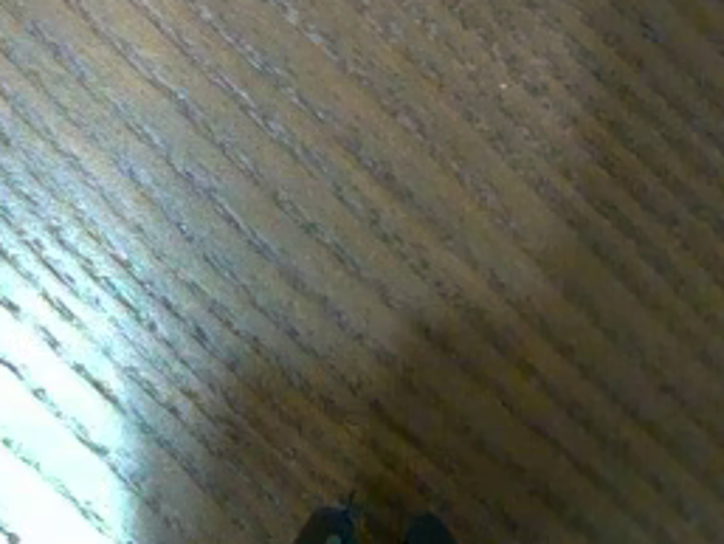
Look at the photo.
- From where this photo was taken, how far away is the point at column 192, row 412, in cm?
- Looks like 9.9 cm.
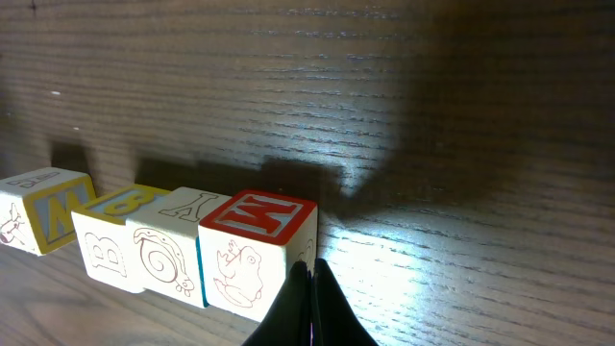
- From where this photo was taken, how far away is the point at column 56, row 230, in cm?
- Looks like 13.9 cm.
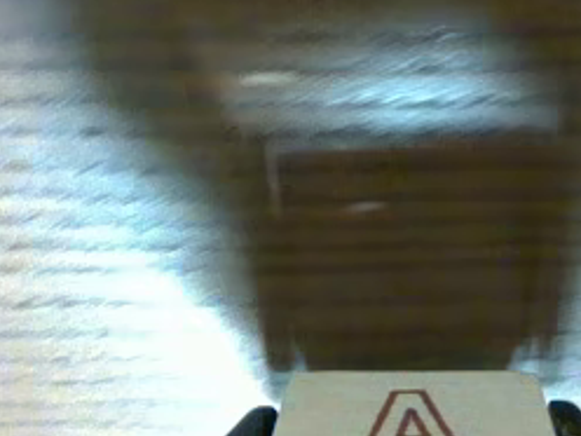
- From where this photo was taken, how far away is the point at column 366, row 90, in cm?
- Looks like 7.3 cm.
